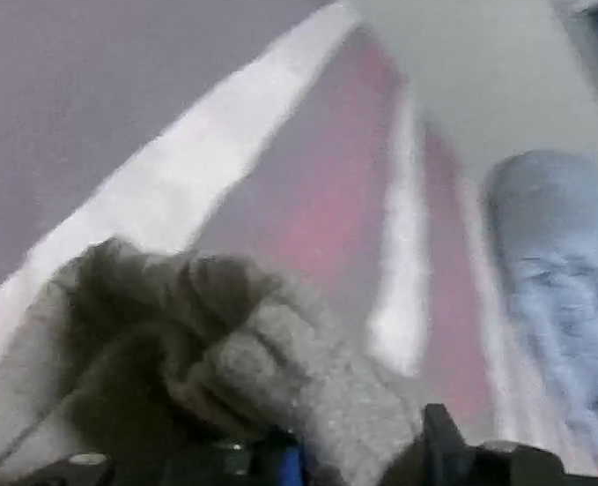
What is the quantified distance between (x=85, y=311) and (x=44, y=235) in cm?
4.0

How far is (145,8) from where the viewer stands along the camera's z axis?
1.338ft

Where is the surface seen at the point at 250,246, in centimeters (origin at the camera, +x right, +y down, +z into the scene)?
(-2.8, 0.2, 38.0)

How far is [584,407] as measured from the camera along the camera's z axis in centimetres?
99.4

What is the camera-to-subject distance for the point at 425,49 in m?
1.676

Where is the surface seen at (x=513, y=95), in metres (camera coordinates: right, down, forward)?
(0.584, -0.411, 1.716)

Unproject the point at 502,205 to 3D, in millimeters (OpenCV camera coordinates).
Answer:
(376, -70, 1179)

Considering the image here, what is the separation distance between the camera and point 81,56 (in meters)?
0.316

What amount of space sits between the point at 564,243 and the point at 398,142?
299 millimetres

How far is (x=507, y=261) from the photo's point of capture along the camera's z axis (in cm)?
98.9

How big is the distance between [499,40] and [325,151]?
126.8 centimetres

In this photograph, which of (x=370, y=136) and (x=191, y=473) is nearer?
(x=191, y=473)

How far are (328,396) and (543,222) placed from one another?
0.942m

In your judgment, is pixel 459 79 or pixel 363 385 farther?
pixel 459 79

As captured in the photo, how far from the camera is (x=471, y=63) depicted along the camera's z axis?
5.525 feet

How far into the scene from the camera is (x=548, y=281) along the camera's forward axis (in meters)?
0.938

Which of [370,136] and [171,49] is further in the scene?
[370,136]

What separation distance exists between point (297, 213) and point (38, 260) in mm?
254

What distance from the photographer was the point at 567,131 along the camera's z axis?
1752 mm

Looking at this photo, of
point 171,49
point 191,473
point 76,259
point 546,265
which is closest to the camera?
point 191,473

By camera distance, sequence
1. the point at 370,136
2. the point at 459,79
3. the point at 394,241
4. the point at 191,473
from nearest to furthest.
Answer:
the point at 191,473, the point at 394,241, the point at 370,136, the point at 459,79

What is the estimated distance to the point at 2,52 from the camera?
260 millimetres

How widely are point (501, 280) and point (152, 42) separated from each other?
748mm
